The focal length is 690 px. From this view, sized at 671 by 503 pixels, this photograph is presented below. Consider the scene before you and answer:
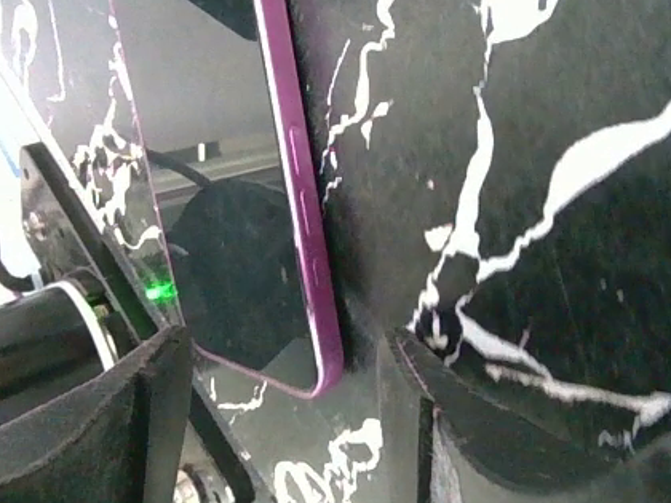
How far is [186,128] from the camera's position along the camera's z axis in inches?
7.59

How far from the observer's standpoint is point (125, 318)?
282 mm

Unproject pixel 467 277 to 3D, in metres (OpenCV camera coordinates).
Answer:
(0.025, 0.005, 0.132)

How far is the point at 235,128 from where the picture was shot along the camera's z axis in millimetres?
171

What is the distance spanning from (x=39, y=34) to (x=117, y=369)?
0.208 meters

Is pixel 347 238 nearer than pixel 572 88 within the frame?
No

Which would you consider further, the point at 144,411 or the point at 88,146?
the point at 88,146

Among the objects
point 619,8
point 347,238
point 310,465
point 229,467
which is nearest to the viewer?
point 619,8

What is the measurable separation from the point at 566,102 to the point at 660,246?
0.083ft

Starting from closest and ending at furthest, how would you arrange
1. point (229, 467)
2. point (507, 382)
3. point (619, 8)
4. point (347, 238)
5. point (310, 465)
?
point (619, 8) → point (507, 382) → point (347, 238) → point (310, 465) → point (229, 467)

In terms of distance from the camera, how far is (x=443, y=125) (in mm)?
125

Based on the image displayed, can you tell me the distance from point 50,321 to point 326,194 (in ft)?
0.552

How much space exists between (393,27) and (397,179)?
29 millimetres

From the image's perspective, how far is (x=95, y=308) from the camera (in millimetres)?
287

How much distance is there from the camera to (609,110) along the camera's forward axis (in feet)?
0.330

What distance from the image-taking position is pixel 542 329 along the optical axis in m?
0.122

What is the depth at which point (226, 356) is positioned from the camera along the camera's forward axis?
0.218 metres

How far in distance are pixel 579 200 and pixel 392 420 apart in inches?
1.88

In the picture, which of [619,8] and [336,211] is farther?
[336,211]

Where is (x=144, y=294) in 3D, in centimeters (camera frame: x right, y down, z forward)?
(-7.7, 1.7, 27.5)

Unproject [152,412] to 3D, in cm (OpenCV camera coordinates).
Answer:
(-3.0, 2.6, 11.2)

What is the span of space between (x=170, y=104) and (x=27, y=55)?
0.434ft

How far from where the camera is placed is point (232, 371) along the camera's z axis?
8.95 inches
